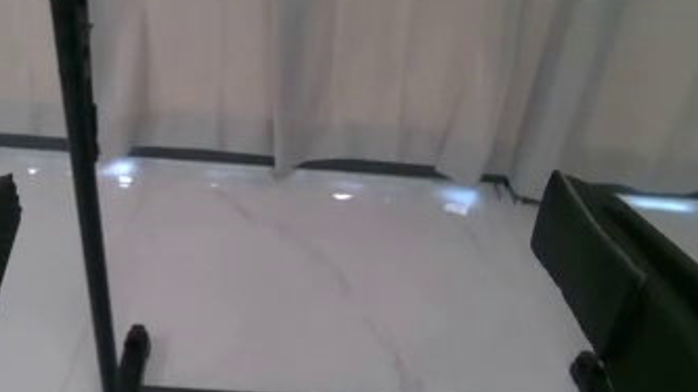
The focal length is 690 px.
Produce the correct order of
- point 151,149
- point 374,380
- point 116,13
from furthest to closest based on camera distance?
point 151,149 > point 116,13 > point 374,380

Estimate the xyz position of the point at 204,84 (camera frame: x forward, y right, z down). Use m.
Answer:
(1.521, -0.329, -0.253)

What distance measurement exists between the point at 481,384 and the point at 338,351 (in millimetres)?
228

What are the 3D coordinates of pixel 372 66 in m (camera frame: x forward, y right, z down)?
(1.525, 0.044, -0.283)

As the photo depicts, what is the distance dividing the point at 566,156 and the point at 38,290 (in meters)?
1.147

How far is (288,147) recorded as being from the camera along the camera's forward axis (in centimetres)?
153.6

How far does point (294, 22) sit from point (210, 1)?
0.184 metres

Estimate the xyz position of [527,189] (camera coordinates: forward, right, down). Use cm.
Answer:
(158.2, 38.0, -1.2)

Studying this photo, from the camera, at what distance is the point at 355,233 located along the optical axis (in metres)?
1.422

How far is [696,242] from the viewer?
1.552 m

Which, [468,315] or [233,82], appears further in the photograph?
[233,82]

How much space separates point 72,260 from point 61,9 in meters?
0.851

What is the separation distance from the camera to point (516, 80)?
1.511 metres

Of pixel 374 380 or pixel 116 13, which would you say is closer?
pixel 374 380

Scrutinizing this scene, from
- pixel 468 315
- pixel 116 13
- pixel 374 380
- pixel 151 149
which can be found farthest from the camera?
pixel 151 149

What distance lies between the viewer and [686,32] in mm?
1481

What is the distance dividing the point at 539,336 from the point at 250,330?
0.499 m

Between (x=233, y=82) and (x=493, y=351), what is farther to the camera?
(x=233, y=82)

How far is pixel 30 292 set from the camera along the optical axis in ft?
3.737

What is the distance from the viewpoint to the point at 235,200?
1471 millimetres

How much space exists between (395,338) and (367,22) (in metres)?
0.678

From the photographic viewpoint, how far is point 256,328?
3.768 feet

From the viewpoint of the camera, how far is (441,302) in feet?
4.192
